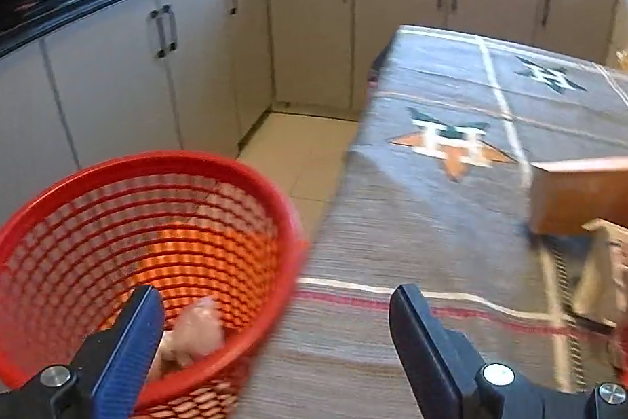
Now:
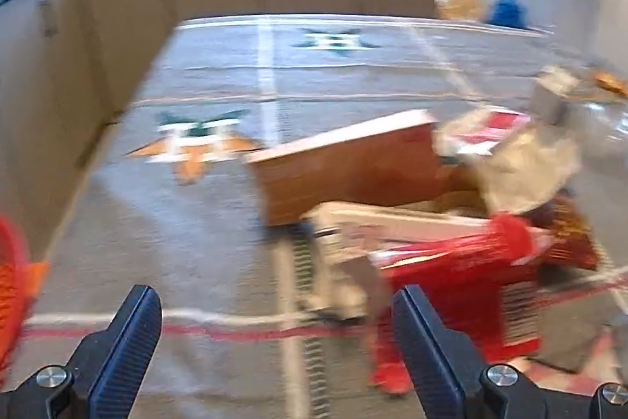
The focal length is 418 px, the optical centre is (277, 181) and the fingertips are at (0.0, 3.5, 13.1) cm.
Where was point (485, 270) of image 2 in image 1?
out of view
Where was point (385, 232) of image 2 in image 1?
out of view
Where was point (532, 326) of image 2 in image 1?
out of view
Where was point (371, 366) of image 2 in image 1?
[616, 369]
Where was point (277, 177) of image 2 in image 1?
[563, 189]
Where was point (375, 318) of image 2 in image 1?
[619, 329]
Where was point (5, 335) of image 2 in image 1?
[281, 292]
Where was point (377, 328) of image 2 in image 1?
[620, 337]
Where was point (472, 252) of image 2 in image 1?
out of view
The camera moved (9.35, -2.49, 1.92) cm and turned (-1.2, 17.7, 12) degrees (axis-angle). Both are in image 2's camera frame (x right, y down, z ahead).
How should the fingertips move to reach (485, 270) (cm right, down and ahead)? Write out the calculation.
In image 1: out of view, so can't triangulate
Depth ≈ 15.2 cm
Right of the camera ≈ 8.5 cm
Down from the camera ≈ 3.6 cm
From the fingertips = (right, down, depth) − fingertips = (8.5, 3.6, 15.2) − (0.0, 3.5, 13.1) = (8.5, 0.1, 2.1) cm
Between the fingers? no
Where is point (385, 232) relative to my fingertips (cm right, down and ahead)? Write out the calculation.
In image 1: out of view, so can't triangulate
Depth ≈ 19.3 cm
Right of the camera = (x − centre x) × depth ÷ focal length = (385 − 277) × 19.3 ÷ 418 = 5.0 cm
Down from the camera = (y − centre y) × depth ÷ focal length = (232 − 181) × 19.3 ÷ 418 = 2.4 cm
From the fingertips = (right, down, depth) − fingertips = (5.0, 2.4, 19.3) − (0.0, 3.5, 13.1) = (5.0, -1.1, 6.2) cm
Between the fingers? no
